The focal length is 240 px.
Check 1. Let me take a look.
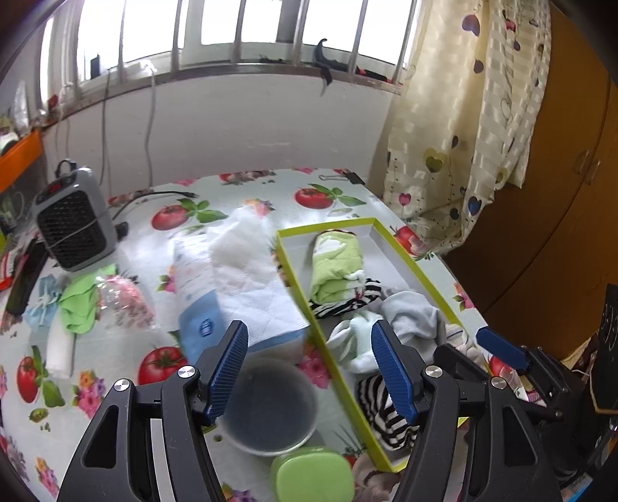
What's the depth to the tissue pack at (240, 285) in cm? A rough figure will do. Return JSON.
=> {"value_cm": 18}
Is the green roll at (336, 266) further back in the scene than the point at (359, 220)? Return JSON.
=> {"value": false}
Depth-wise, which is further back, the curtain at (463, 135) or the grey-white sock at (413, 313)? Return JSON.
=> {"value": "curtain"}
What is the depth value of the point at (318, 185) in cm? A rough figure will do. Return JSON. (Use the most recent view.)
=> {"value_cm": 44}
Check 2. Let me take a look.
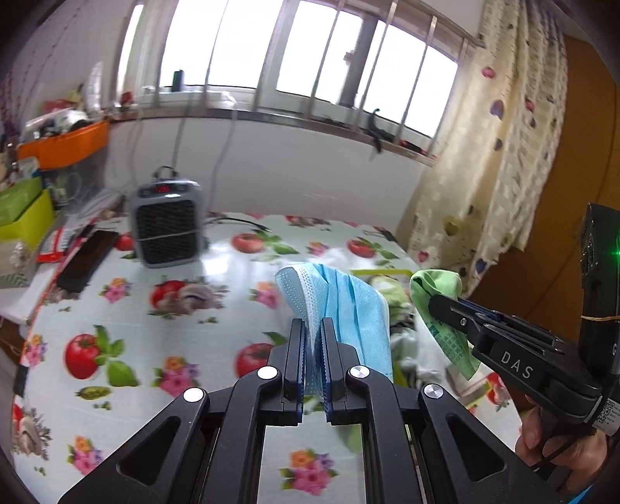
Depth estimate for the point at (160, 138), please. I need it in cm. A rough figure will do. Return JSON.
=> {"value_cm": 48}
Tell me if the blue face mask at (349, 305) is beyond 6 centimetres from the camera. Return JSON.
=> {"value": true}
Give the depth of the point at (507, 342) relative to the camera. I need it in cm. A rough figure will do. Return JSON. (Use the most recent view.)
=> {"value_cm": 7}
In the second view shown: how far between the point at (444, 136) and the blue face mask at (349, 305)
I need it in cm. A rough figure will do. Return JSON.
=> {"value_cm": 73}
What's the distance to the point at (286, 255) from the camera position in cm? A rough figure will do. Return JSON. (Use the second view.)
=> {"value_cm": 44}
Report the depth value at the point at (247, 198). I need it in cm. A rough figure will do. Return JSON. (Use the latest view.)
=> {"value_cm": 64}
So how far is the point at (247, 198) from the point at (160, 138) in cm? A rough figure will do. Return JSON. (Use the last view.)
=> {"value_cm": 31}
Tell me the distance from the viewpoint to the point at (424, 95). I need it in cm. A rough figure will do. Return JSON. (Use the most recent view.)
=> {"value_cm": 57}
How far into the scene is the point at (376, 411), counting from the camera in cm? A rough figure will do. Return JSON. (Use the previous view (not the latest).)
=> {"value_cm": 16}
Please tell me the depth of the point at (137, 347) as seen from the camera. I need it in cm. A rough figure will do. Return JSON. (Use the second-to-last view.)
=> {"value_cm": 18}
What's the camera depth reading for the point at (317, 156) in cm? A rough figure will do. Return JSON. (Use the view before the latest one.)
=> {"value_cm": 59}
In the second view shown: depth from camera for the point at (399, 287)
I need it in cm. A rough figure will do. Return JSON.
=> {"value_cm": 35}
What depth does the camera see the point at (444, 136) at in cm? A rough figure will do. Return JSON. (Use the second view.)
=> {"value_cm": 58}
